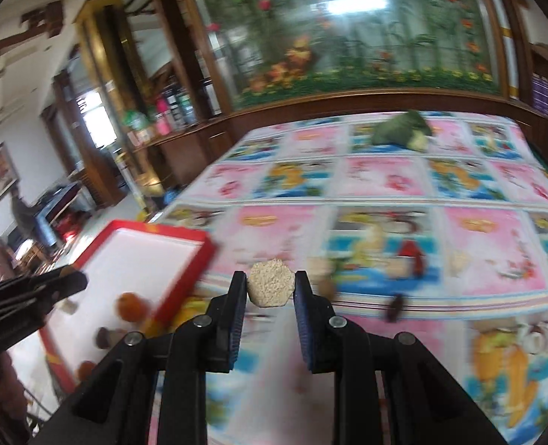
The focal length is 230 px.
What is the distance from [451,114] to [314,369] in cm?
59.4

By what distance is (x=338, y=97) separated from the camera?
105.5 centimetres

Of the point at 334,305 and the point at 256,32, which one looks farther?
the point at 256,32

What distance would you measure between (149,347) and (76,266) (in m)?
0.384

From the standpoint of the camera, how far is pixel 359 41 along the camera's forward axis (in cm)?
88.6

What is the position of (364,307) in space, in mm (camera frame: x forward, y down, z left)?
(174, 71, -76)

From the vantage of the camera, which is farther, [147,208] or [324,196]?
[147,208]

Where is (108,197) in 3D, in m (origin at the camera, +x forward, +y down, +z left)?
(2.967, -0.400, 2.634)

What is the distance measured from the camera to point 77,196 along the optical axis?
8.326ft

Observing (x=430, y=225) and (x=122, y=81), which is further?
(x=122, y=81)

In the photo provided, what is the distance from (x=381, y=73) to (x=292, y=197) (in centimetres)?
113.2

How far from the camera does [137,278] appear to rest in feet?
0.872

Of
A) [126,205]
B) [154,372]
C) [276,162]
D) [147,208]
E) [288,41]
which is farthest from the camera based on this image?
[126,205]

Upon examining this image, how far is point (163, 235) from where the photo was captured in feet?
1.039

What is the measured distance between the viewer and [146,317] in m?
0.214

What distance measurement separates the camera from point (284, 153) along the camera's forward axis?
486 mm

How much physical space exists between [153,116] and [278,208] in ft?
6.506

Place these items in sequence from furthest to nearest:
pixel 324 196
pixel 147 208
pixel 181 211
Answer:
1. pixel 147 208
2. pixel 181 211
3. pixel 324 196

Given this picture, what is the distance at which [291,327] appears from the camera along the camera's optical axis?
7.05 inches

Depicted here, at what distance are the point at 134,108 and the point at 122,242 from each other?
6.387 feet

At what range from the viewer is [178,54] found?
117.1 centimetres

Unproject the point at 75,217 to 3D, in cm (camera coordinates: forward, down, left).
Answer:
(286.9, -8.1, 342.2)

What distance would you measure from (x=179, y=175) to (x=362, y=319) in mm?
1817
